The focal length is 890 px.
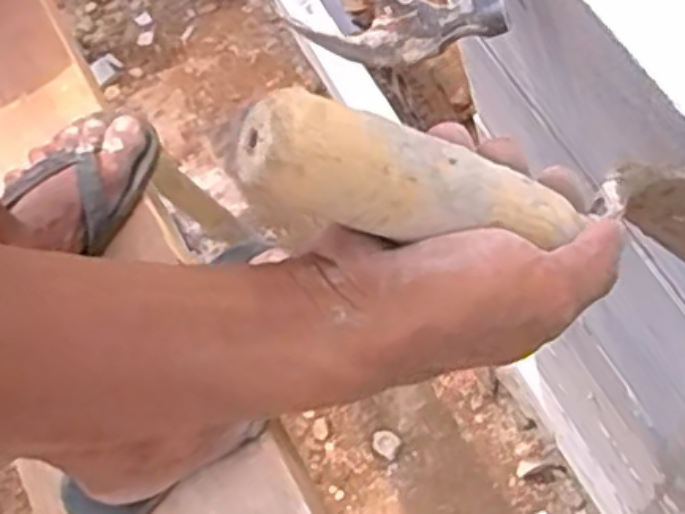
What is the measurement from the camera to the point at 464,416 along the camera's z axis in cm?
234.2

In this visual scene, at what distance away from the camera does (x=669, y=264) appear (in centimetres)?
52.5

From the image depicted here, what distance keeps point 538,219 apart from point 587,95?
23.1 centimetres

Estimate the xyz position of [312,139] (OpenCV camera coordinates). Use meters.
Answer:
(-0.007, -0.033, 0.255)

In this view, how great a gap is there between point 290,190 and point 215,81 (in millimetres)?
2666

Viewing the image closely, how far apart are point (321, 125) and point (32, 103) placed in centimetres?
66.4

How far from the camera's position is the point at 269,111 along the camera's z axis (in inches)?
10.16

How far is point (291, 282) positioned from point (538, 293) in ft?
0.25

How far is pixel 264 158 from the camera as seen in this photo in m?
0.26

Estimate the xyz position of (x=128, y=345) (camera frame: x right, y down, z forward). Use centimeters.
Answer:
(-5.4, 2.3, 24.8)

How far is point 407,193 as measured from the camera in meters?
0.27

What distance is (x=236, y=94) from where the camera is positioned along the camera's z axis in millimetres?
2798

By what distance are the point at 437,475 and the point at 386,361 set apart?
2.13 meters

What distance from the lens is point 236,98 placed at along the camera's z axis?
279.0 centimetres

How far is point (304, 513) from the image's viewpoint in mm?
661

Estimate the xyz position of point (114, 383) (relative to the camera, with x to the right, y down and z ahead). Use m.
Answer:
(-0.056, 0.032, 0.243)

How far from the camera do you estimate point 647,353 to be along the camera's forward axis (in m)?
0.73
